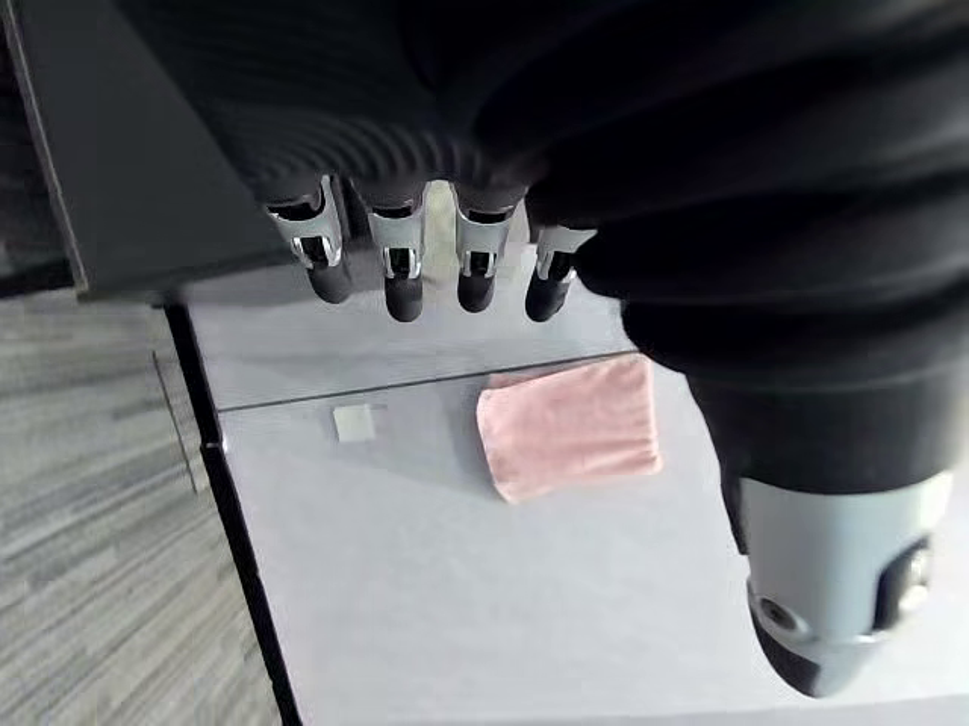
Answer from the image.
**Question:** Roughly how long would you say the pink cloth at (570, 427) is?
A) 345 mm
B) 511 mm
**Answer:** A) 345 mm

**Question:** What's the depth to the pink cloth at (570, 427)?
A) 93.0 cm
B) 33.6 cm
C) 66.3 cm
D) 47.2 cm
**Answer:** A) 93.0 cm

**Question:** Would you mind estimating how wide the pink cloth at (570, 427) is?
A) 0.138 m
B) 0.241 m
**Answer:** B) 0.241 m

